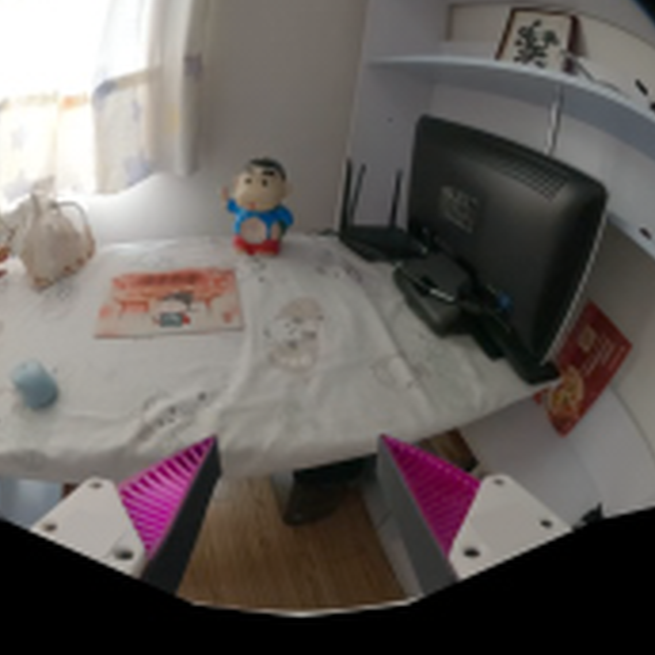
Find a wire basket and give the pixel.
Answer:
(47, 245)

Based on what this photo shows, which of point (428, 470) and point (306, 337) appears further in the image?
point (306, 337)

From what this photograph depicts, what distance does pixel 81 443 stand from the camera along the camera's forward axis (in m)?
0.307

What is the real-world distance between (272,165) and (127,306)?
1.336 ft

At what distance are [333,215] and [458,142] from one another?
0.598 meters

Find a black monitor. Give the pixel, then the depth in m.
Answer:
(504, 226), 0.481 m

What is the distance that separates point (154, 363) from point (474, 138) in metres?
0.667

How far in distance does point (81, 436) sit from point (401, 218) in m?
1.055

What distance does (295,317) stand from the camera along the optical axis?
585mm

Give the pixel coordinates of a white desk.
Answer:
(104, 405)

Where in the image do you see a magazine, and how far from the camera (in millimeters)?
(169, 302), 552 millimeters

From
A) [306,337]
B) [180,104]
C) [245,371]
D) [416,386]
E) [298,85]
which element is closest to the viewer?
[245,371]

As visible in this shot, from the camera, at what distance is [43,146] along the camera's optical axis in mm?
580

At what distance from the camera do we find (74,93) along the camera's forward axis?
48.4cm

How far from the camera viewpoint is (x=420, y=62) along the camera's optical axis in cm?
59.7

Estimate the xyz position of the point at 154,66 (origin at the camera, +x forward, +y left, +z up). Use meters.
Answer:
(0.586, 0.450, 0.701)

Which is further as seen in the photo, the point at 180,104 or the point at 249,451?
the point at 180,104

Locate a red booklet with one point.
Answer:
(584, 363)

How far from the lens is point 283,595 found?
0.797m

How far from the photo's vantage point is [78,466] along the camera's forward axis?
29.0 cm

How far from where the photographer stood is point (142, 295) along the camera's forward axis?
0.556 metres

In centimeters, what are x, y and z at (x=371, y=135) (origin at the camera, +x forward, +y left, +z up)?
(91.6, -14.8, 59.9)
